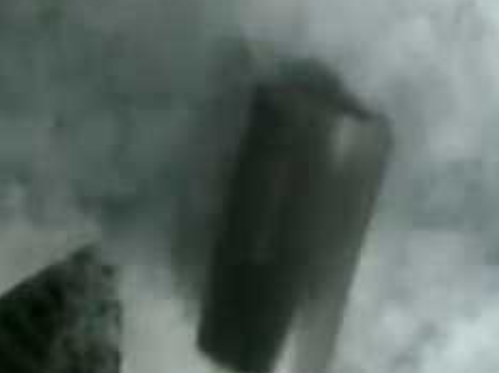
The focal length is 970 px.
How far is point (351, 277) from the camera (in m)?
0.124
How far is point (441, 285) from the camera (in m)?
0.131
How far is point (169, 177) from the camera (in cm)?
13.0
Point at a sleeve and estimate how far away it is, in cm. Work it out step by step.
Position in the image: (290, 225)
Edge pixels: (223, 209), (360, 248)
Size in the image = sqrt((360 - 223)**2 + (248 - 209)**2) = 142 px
Real size ~ 1.8 cm
Distance = focal length * real size / size in the image = 970 * 1.8 / 142 = 12.3 cm
